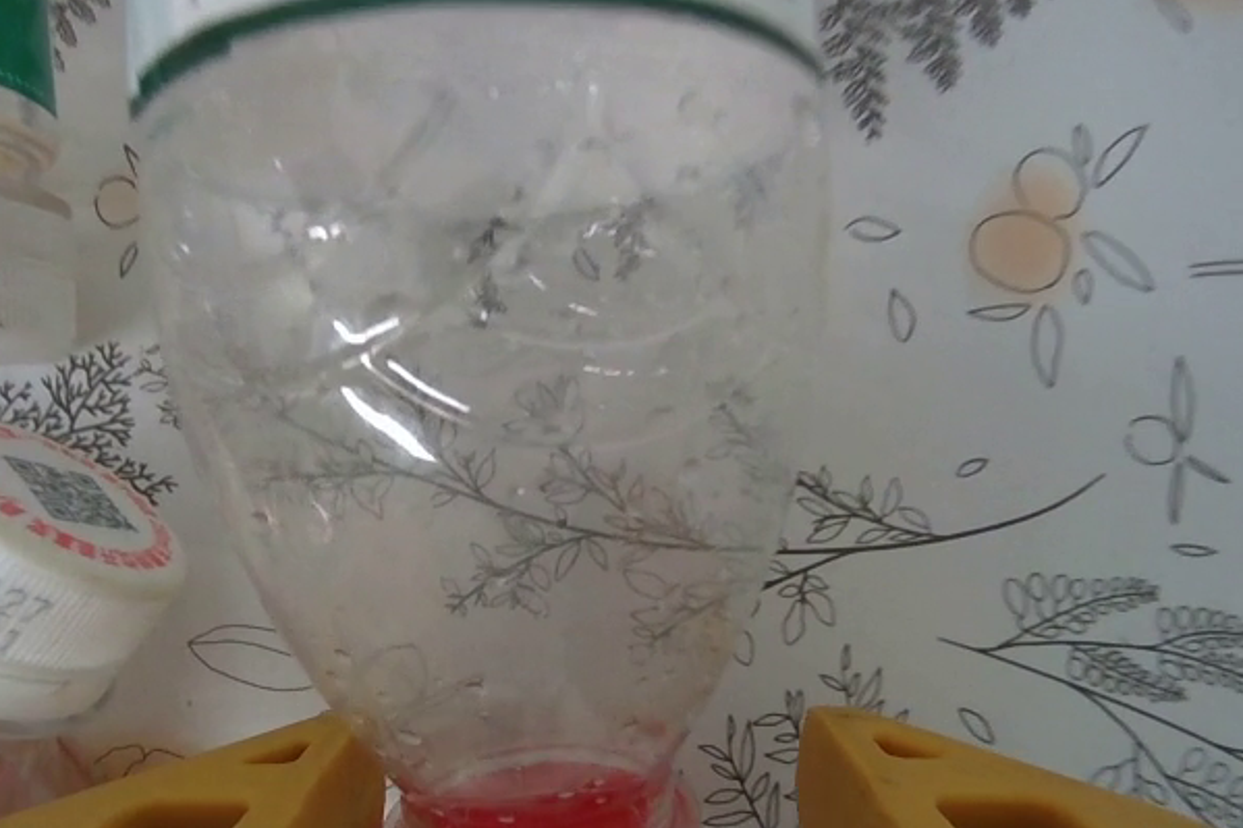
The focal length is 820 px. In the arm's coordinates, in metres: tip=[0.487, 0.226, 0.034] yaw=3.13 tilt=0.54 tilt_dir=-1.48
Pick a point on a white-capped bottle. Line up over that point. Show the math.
White-capped bottle: at (34, 559)
Where the gripper would land: (590, 750)
Offset right in the picture ~ -0.050 m
Offset up in the picture ~ 0.023 m
Picture right, in the arm's axes = (cos(yaw), sin(yaw)) = (cos(3.13), sin(3.13)) = (-1.000, 0.012)
Picture up, in the arm's axes = (-sin(yaw), cos(yaw)) = (-0.012, -1.000)
Move = offset right * picture right + offset up * picture up = -0.050 * (-1.000, 0.012) + 0.023 * (-0.012, -1.000) = (0.050, -0.024) m
Goal = tip + move = (0.487, 0.226) + (0.050, -0.024) = (0.537, 0.202) m
Length of the move = sqrt(0.050**2 + (-0.024)**2) = 0.055 m
Lined up before moving (within 0.02 m)? 0.055 >= 0.02, so no
